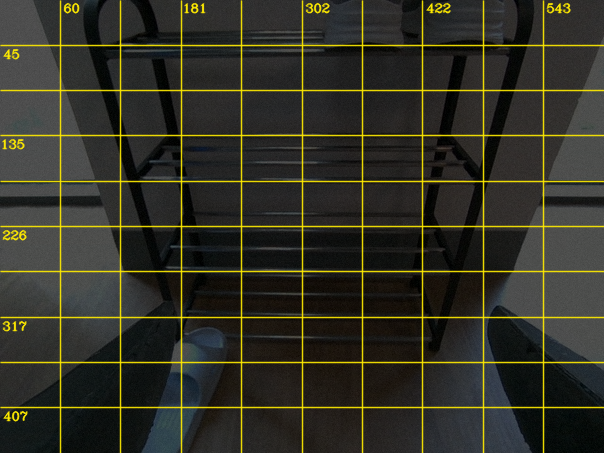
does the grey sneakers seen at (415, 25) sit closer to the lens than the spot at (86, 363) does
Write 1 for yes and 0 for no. 0
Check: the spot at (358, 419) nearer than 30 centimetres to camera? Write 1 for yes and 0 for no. 0
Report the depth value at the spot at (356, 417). About 59.9 centimetres
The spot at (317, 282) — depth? About 85.7 centimetres
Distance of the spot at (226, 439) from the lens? About 57.2 centimetres
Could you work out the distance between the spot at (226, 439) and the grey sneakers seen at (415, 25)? About 62.8 centimetres
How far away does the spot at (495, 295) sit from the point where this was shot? About 80.9 centimetres
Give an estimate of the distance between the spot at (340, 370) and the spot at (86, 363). About 64.6 centimetres
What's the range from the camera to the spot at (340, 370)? About 67.0 centimetres
